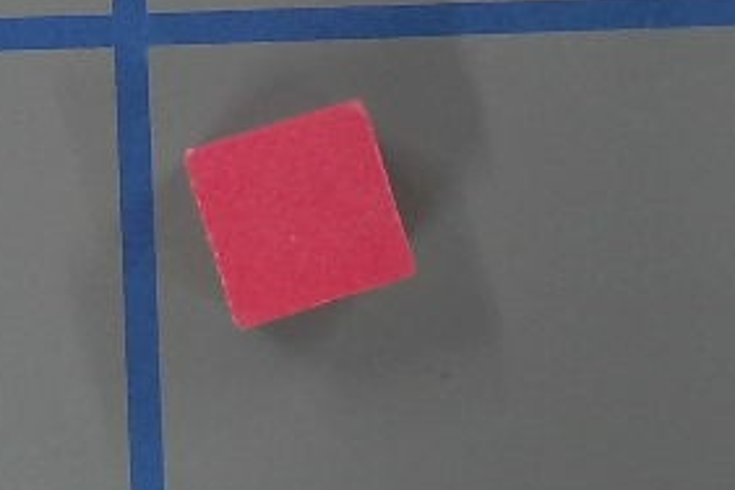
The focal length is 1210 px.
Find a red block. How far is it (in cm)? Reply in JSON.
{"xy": [293, 194], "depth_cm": 31.3}
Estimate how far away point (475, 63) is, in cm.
36.7
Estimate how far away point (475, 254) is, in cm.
36.7
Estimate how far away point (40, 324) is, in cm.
36.0
